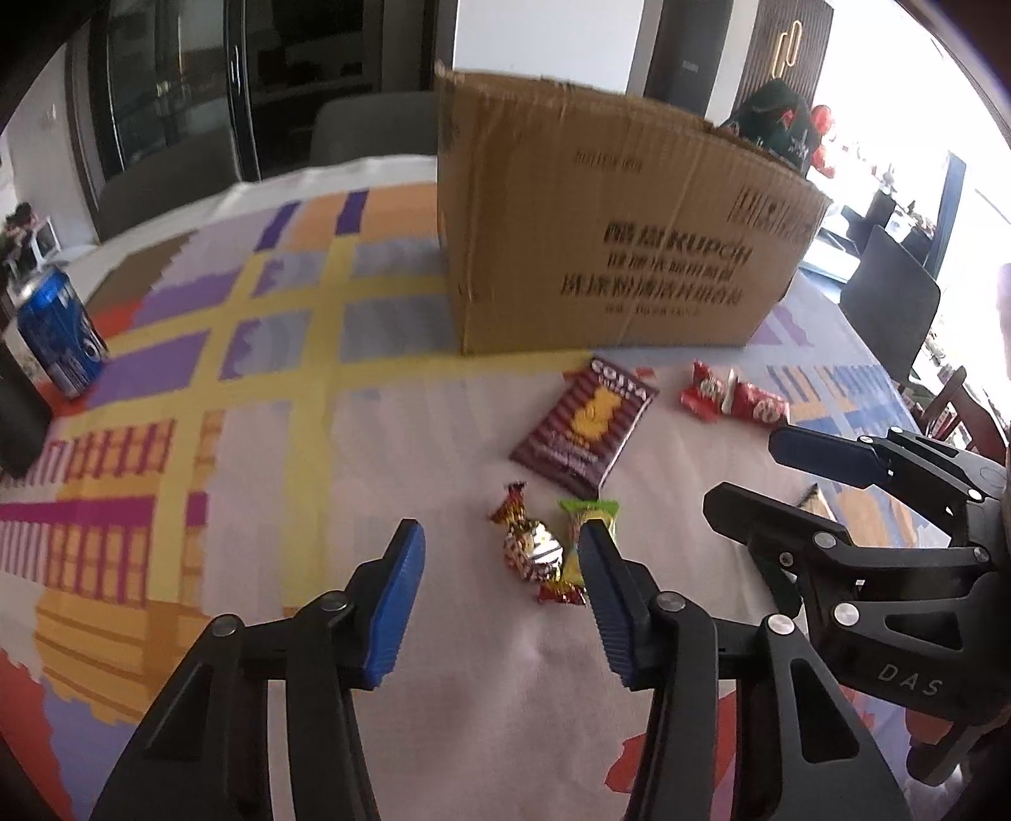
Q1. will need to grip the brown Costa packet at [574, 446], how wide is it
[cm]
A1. About 4.1 cm

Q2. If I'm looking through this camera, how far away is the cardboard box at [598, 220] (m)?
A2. About 0.157 m

